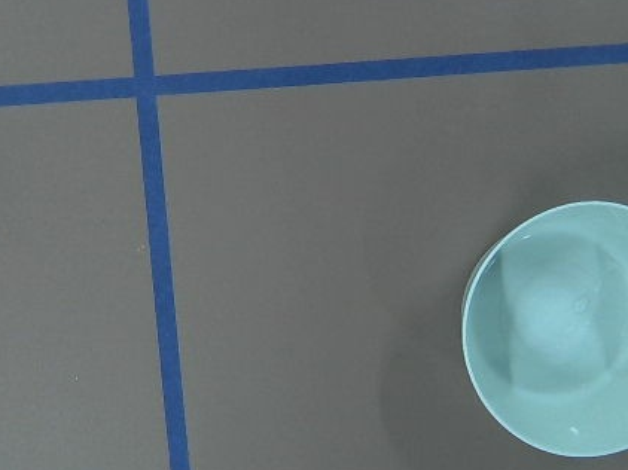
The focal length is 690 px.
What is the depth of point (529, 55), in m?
0.361
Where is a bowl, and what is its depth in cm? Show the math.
Pixel: (588, 326)
Endpoints: (588, 201), (588, 455)
Size in the image = 455 - 201 = 254 px
Real size ≈ 13.0 cm
Distance from the camera = focal length · real size / size in the image = 690 · 13.0 / 254 = 35.3 cm
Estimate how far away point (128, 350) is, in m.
0.360
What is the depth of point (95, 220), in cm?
35.4
